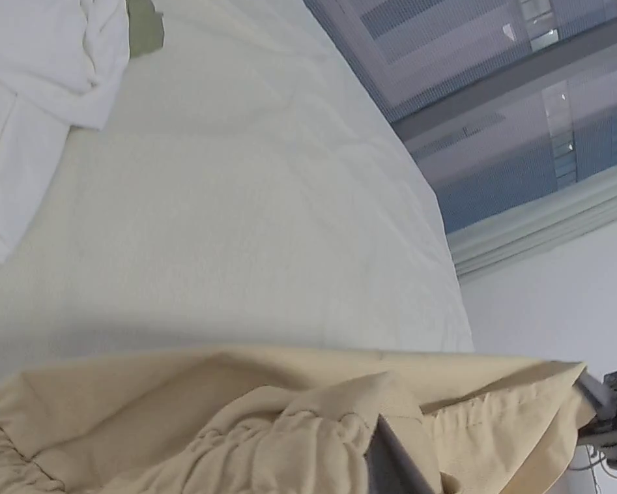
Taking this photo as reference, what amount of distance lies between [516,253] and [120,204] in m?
2.085

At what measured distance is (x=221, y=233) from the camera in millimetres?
294

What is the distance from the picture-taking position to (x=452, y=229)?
1878 millimetres

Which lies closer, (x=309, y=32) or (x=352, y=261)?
(x=352, y=261)

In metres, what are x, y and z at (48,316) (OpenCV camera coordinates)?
(-0.141, 0.038, 0.158)

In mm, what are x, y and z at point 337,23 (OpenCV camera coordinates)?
(93, -828, 1109)

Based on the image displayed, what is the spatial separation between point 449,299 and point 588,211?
49.34 inches

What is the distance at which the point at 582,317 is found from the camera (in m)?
1.541

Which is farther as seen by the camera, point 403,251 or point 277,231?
point 403,251

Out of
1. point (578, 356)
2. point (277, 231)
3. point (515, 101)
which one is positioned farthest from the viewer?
point (578, 356)

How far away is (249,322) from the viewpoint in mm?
284

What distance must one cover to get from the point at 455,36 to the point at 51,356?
4.788 feet

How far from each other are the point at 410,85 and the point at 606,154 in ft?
3.883

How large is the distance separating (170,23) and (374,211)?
480 millimetres

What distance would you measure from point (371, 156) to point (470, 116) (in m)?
0.758

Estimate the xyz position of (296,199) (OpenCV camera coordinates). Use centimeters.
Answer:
(-1.5, -5.9, 41.9)

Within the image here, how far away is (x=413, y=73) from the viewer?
1247mm

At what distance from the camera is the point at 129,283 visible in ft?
0.679

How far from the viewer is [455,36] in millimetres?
1095

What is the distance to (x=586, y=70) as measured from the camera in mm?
1036

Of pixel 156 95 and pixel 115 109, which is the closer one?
pixel 115 109

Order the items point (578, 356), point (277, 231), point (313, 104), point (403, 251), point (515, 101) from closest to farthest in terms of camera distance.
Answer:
point (277, 231), point (313, 104), point (403, 251), point (515, 101), point (578, 356)

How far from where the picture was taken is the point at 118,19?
0.211 m
